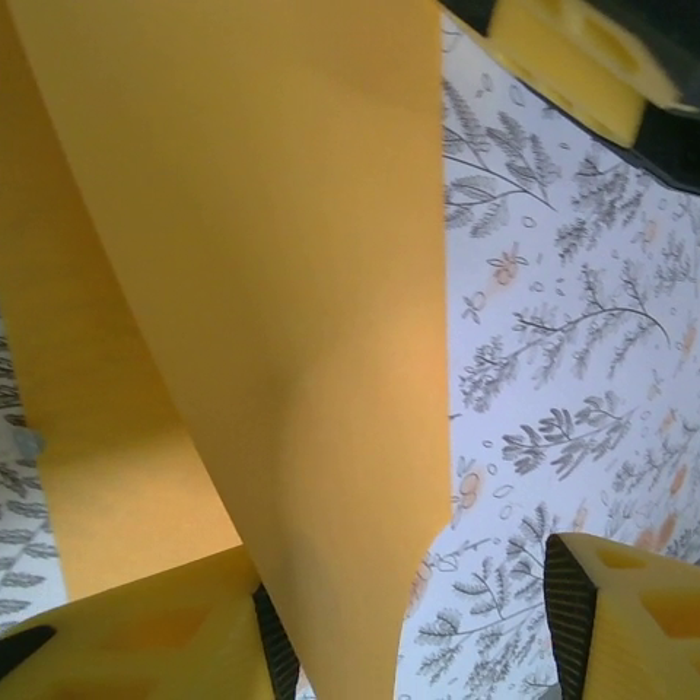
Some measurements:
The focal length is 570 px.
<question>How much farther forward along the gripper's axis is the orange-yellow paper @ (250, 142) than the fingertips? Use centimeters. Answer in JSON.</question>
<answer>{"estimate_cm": 4.2}</answer>
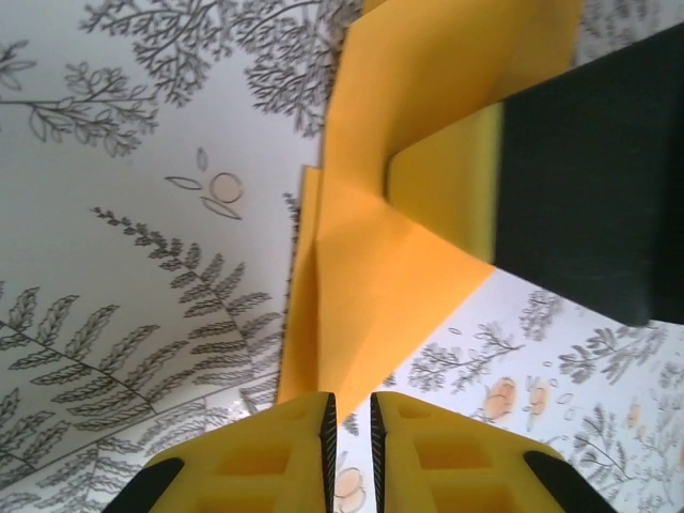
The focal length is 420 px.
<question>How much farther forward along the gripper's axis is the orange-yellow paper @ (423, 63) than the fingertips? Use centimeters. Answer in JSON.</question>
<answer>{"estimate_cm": 6.7}</answer>
